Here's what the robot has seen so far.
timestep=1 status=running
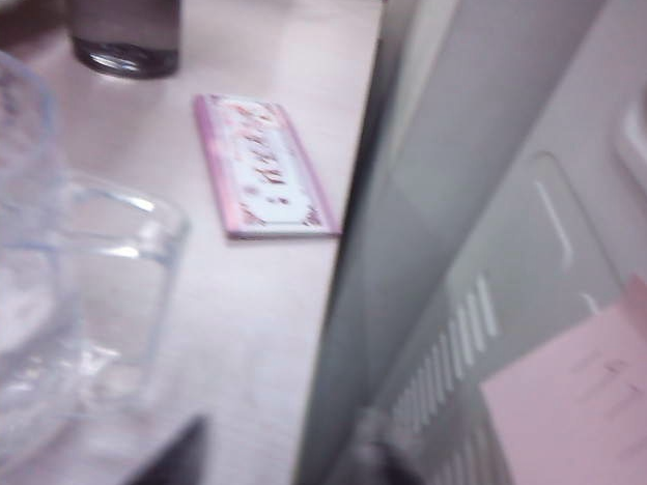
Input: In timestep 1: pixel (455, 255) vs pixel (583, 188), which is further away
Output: pixel (455, 255)
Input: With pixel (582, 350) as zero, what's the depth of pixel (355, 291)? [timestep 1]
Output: ~26.8 centimeters
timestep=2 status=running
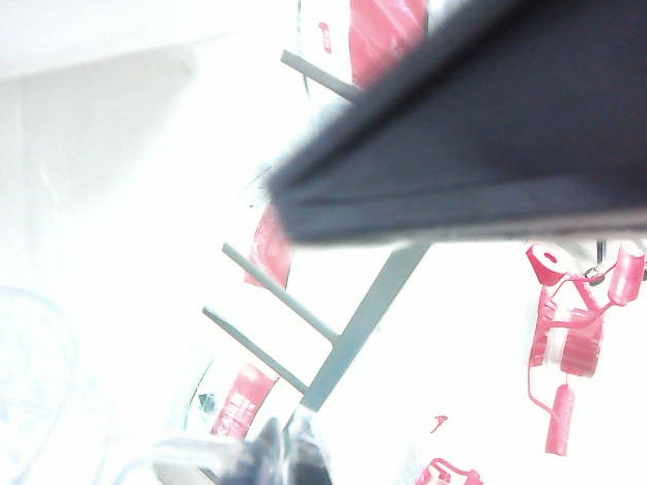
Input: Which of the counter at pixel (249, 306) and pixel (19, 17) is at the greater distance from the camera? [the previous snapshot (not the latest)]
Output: pixel (19, 17)
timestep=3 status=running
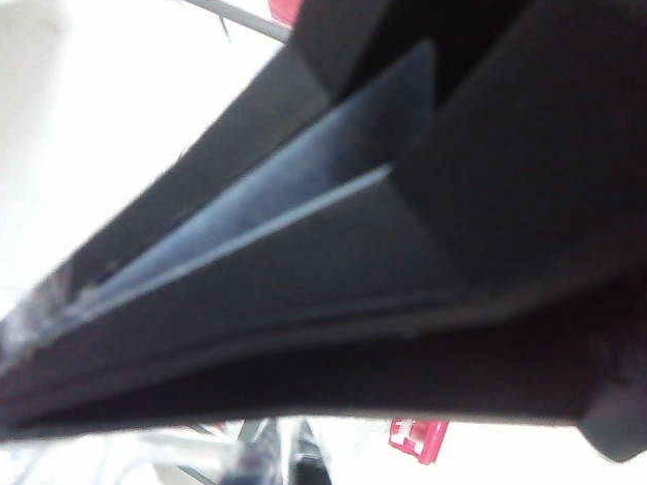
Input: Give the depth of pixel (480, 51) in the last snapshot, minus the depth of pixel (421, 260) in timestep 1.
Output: -34.1 centimeters
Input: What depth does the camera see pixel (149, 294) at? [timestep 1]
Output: ~19.5 centimeters
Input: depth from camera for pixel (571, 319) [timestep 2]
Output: ~41.7 centimeters
